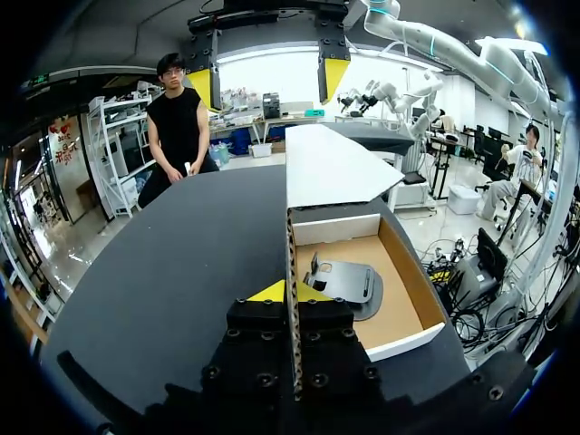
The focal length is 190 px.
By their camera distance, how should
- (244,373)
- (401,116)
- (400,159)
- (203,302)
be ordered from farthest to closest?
(401,116)
(400,159)
(203,302)
(244,373)

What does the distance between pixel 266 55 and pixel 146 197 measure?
4.574 metres

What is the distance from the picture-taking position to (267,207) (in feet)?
1.326

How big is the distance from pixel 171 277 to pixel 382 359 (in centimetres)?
29.9

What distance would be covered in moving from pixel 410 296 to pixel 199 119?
1412 mm

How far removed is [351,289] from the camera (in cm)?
17.9

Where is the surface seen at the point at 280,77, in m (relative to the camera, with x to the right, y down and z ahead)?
(-0.273, -3.305, 3.822)

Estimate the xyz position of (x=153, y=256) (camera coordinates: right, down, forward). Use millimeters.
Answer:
(-258, 82, 284)

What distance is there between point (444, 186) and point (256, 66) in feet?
15.505

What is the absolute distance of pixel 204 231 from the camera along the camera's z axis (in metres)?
0.346

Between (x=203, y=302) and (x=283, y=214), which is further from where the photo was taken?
(x=283, y=214)

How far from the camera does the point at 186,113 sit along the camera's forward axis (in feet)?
3.360

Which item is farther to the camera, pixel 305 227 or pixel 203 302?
pixel 305 227

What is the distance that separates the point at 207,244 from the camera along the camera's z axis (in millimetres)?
311

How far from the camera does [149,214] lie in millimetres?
439

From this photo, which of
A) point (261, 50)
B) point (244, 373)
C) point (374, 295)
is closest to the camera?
point (244, 373)

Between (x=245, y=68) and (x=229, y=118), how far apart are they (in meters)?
1.404

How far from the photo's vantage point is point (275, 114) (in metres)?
4.000

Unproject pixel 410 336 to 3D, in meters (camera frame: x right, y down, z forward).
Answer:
(0.096, 0.100, 0.108)

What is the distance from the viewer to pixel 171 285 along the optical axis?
8.99 inches

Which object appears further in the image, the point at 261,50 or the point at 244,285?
the point at 261,50

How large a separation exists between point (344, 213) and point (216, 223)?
25.6cm

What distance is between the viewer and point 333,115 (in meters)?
4.092
